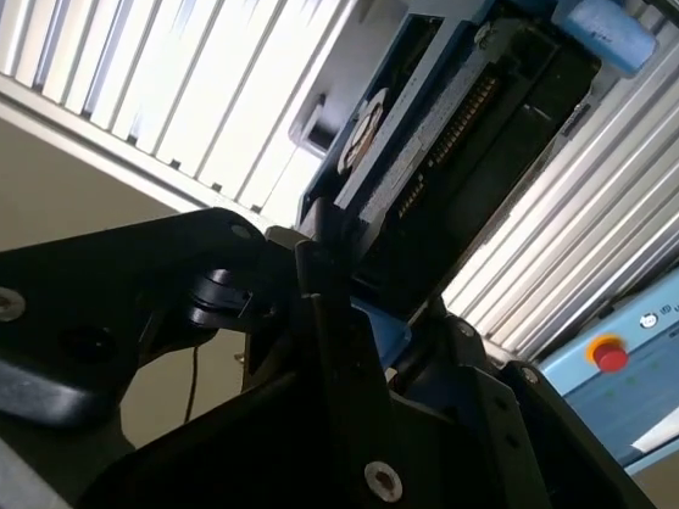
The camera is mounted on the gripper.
Of the disk at 449,123 and point 16,217, which sits deeper in the scene? Point 16,217.
Of point 460,89 and point 104,65, which sits deeper in the scene? Point 104,65.
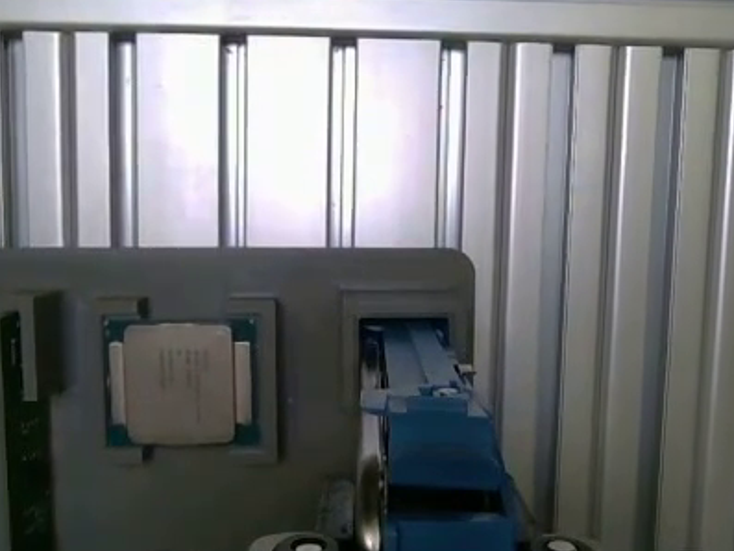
Of the blue bracket at 440,526 and point 496,352, which sits deeper in the scene? Point 496,352.
Of point 361,17 and point 479,481, which sits deeper in the scene? Point 361,17.
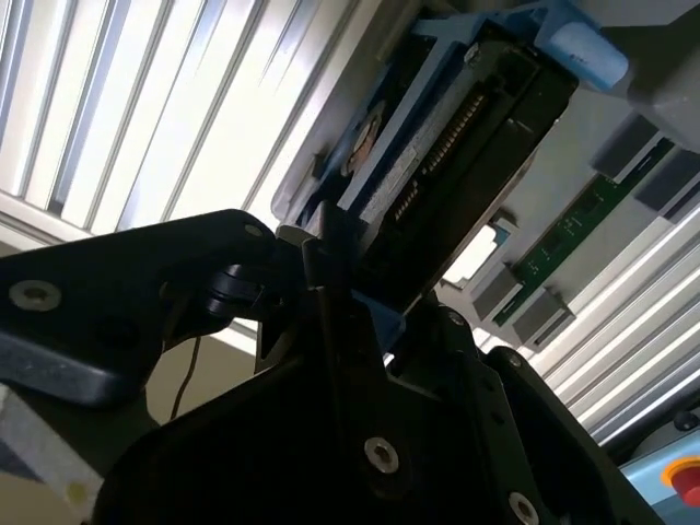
Of point 105,230 and the slatted table at 131,98, which sits deeper in the scene? Point 105,230.
Of the disk at 459,141 and point 149,82, which sits deeper in the scene? Point 149,82.
